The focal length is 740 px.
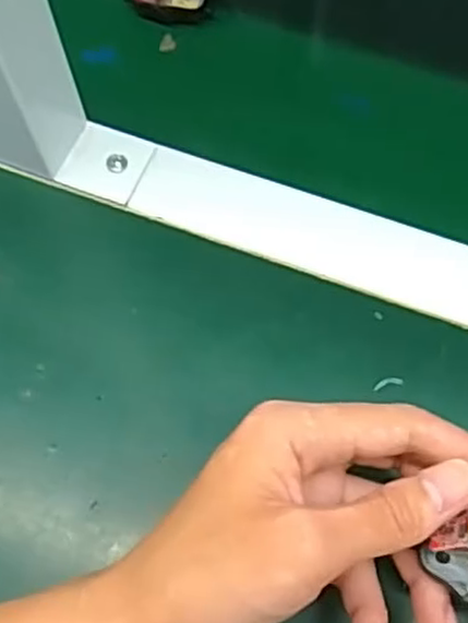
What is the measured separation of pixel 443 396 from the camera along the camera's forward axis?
0.327 meters

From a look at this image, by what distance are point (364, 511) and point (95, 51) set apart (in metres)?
0.295

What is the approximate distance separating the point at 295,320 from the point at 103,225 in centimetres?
10.5

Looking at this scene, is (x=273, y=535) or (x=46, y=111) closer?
(x=273, y=535)

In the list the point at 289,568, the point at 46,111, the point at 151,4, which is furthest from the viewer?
the point at 151,4

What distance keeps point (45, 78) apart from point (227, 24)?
0.411 feet

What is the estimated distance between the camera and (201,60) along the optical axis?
0.417 metres

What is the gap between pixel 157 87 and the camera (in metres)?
0.411

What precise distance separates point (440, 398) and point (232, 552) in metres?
0.142

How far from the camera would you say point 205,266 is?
1.174 ft

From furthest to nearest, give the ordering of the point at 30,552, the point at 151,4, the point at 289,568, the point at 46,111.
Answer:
the point at 151,4, the point at 46,111, the point at 30,552, the point at 289,568

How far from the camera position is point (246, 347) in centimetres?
34.2

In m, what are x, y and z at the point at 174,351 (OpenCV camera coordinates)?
(-0.028, 0.019, 0.341)

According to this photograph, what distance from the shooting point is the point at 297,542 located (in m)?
0.222

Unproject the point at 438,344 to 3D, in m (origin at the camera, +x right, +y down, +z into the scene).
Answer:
(0.092, 0.015, 0.338)

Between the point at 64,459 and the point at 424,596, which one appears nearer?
the point at 424,596

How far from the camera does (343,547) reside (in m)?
0.228

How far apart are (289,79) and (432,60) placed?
917 mm

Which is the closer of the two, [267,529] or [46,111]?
[267,529]

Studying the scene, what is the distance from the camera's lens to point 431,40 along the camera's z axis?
122.7cm

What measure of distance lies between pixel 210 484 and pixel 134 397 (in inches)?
3.91

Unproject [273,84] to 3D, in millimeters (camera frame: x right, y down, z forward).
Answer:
(21, -121, 412)

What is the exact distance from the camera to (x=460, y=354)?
33.5 cm
